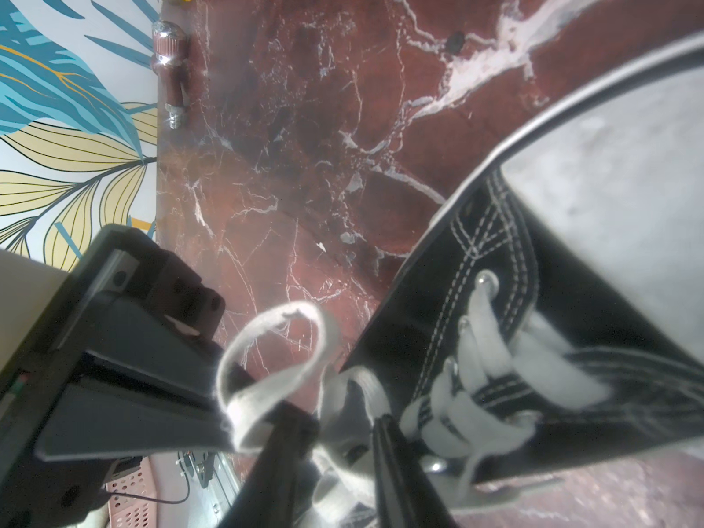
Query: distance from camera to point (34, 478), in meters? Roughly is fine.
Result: It's about 0.09 meters away.
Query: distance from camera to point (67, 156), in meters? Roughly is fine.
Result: It's about 0.47 meters away.
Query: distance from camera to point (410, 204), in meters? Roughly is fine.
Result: It's about 0.16 meters away.
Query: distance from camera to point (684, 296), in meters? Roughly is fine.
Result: It's about 0.06 meters away.
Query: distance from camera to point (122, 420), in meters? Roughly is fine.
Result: It's about 0.09 meters away.
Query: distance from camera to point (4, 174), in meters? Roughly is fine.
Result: It's about 0.42 meters away.
